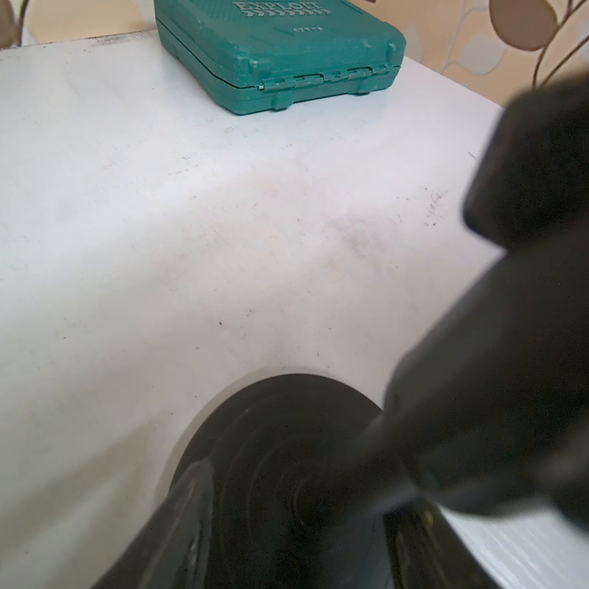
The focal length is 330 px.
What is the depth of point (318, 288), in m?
0.219
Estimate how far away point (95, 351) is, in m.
0.169
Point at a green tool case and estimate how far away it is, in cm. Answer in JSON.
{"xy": [268, 54], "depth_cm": 29.9}
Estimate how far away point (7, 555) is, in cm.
12.1
